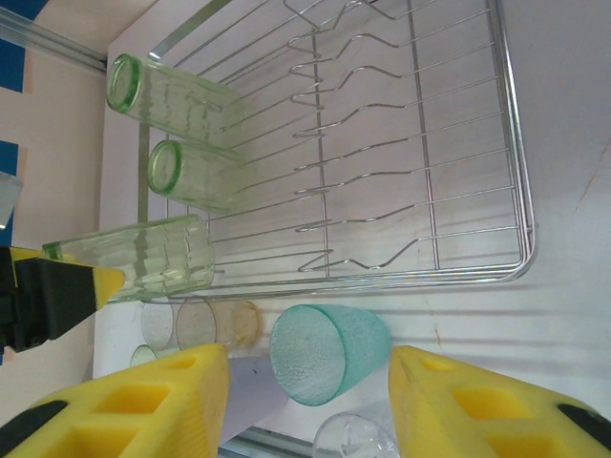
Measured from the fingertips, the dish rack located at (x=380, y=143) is 32 centimetres away.
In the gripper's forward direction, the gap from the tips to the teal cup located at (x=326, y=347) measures 14 centimetres.
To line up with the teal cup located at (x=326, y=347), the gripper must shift right.
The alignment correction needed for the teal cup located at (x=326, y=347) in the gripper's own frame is 1 centimetre right and 13 centimetres down.
